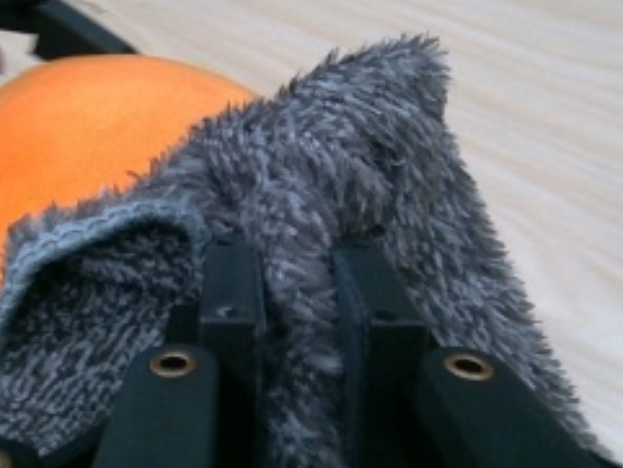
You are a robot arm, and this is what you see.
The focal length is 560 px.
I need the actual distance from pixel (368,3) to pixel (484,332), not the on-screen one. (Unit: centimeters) 27.2 centimeters
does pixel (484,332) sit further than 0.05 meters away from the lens yes
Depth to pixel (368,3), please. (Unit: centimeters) 33.7 centimeters
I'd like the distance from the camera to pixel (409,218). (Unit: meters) 0.108 meters
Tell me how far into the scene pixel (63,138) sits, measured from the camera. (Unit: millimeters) 125 millimeters
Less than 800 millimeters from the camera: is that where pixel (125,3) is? yes
